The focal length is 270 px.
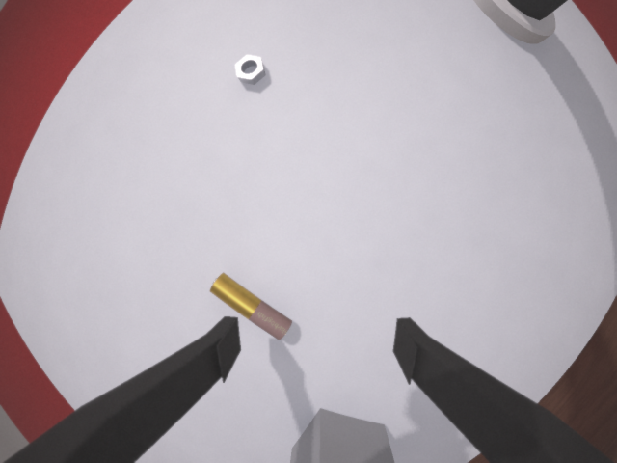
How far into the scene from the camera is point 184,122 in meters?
0.150

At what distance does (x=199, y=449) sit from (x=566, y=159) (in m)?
0.402

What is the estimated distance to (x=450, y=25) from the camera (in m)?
0.135

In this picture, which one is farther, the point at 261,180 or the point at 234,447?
the point at 234,447

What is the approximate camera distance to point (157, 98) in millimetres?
149

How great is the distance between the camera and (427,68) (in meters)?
0.140

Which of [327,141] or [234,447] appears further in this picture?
[234,447]

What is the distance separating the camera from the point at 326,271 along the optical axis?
0.507 feet

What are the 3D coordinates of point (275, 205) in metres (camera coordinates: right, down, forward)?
(-0.019, -0.015, 0.152)

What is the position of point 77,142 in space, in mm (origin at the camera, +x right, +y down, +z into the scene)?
(-188, -72, 154)

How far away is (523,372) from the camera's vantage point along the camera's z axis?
15.7 cm

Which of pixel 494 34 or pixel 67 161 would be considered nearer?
pixel 494 34

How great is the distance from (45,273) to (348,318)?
0.274m

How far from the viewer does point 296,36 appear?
0.465 feet

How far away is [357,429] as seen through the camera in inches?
5.90

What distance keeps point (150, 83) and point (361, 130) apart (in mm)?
149

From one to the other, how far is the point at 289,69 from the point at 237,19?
60 mm
